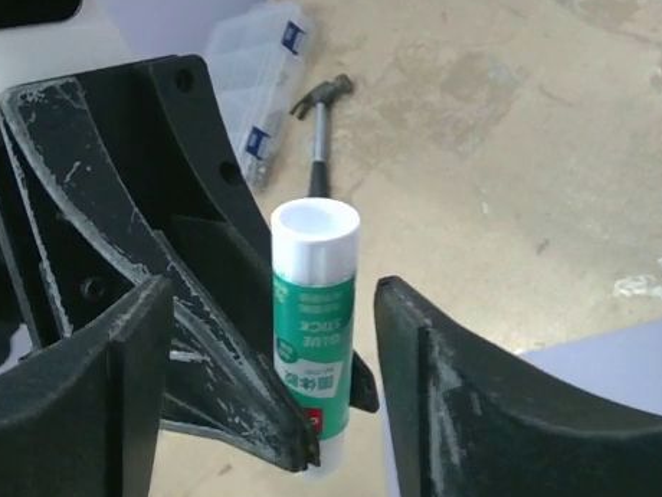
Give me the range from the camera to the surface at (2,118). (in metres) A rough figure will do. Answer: 0.16 m.
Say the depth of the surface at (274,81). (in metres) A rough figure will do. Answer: 0.61 m.
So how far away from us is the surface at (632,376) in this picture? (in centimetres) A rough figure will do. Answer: 35 cm.
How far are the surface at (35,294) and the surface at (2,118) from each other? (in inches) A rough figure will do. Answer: 2 in.
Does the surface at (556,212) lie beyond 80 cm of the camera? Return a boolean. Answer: False
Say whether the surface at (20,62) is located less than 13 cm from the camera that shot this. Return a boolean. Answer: False
